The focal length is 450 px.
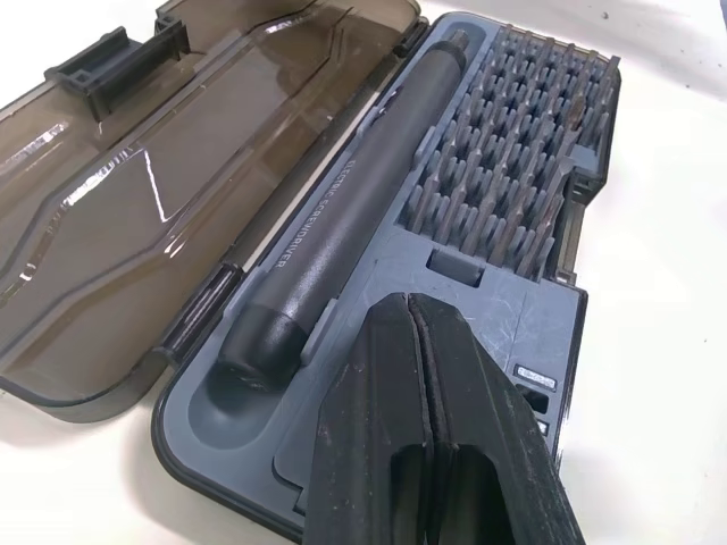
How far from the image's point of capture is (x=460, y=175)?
132 mm

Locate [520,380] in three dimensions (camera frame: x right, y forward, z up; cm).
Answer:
(3.5, 10.0, -2.4)

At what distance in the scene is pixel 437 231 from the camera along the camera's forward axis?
0.12m

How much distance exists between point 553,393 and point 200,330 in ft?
0.27

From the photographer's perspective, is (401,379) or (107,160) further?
(107,160)

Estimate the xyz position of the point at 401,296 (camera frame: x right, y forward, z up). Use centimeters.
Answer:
(0.8, 9.5, -0.5)

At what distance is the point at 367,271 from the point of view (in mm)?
112

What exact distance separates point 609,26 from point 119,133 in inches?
9.19

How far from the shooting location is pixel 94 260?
4.48 inches

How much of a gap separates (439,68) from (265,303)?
10.4 centimetres

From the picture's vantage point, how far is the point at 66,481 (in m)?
0.09

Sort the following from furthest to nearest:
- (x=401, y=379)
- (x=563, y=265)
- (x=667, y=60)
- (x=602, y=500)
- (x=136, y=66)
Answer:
(x=667, y=60) > (x=136, y=66) > (x=563, y=265) > (x=602, y=500) > (x=401, y=379)

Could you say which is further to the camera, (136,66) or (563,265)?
(136,66)

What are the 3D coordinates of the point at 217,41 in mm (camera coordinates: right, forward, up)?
(-55, 168, 88)

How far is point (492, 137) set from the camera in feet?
0.47

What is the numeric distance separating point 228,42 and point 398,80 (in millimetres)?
68

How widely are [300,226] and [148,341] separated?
0.147 feet

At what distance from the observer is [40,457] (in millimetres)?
91

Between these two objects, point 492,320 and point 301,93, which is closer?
point 492,320

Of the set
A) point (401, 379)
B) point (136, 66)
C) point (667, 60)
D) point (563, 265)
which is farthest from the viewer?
point (667, 60)

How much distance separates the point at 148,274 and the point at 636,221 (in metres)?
0.15

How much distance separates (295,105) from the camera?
15.7 cm

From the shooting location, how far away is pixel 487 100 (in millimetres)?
155
